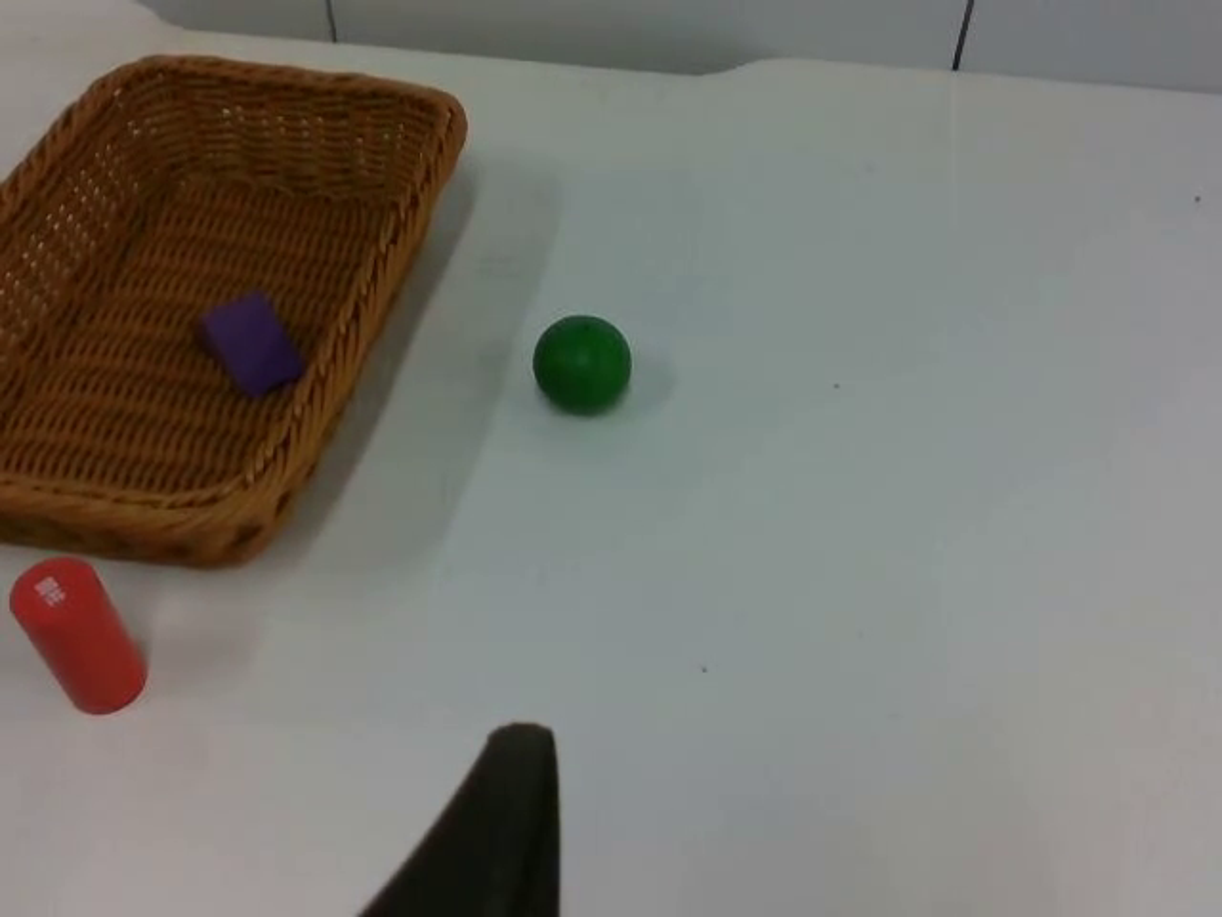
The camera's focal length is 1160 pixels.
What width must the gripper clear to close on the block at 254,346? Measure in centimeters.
roughly 3.3 centimeters
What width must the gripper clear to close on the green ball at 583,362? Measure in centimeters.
roughly 4.4 centimeters
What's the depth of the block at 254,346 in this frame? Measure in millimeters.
roughly 518 millimeters
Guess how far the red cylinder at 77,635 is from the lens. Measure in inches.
roughly 15.7 inches
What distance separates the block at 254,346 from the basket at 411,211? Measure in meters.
roughly 0.098 meters
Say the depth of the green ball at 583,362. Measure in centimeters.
roughly 51.1 centimeters
